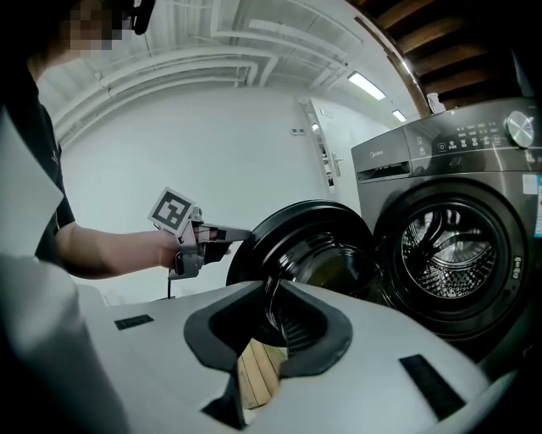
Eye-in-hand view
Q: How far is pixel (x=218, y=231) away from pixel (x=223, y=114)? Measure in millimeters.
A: 1518 mm.
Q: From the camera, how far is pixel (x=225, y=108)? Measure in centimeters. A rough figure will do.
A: 111 cm.
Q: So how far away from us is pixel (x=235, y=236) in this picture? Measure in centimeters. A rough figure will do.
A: 25 cm.
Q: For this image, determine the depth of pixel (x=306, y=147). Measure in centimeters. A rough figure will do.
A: 147 cm.
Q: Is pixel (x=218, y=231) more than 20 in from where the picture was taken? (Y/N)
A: N.
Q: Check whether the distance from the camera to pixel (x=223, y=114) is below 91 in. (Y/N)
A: Y.
